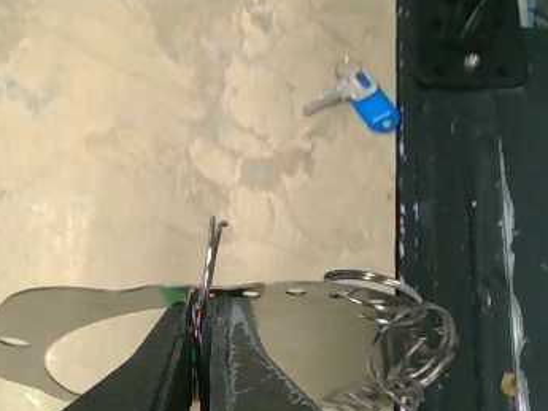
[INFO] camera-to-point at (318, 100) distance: 45.5 cm
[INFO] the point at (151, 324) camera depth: 36.5 cm
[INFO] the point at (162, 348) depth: 11.2 cm
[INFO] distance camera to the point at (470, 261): 39.8 cm
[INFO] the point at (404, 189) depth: 42.4 cm
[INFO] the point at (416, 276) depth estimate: 39.8 cm
